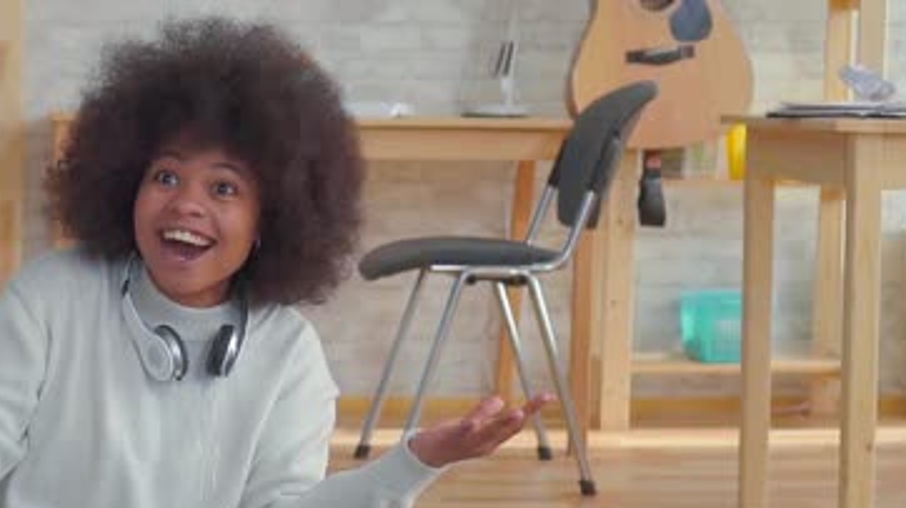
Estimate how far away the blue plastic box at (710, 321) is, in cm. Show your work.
Endpoints: (710, 289), (710, 363)
True size ≈ 16.0 cm
Size in the image = 363 − 289 = 74 px
Focal length ≈ 2220 px
Distance = focal length × true size / size in the image = 2220 × 16.0 / 74 = 480.0 cm
